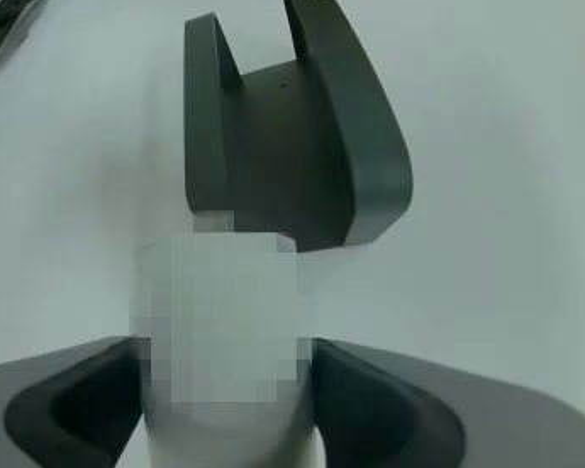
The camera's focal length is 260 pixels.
> Does the surface at column 355, row 333 lie beyond 26 cm of the camera?
1: Yes 2: No
2
> Please give distance of the surface at column 307, row 156 from the surface at column 355, row 333.
1: 12.8 cm 2: 26.4 cm 3: 18.4 cm 4: 37.9 cm
1
> i need the depth for the surface at column 138, row 399
1: 12.1 cm 2: 7.5 cm 3: 4.7 cm 4: 19.3 cm
2
> Depth reading at the surface at column 331, row 89?
1: 9.1 cm 2: 5.0 cm
1
> How far off is the surface at column 119, row 50 from the surface at column 21, row 236?
1: 18.0 cm 2: 31.2 cm
2
> I need the actual distance from the surface at column 331, row 89 to the surface at column 112, row 146, not the on-screen one.
1: 26.2 cm 2: 15.0 cm
1
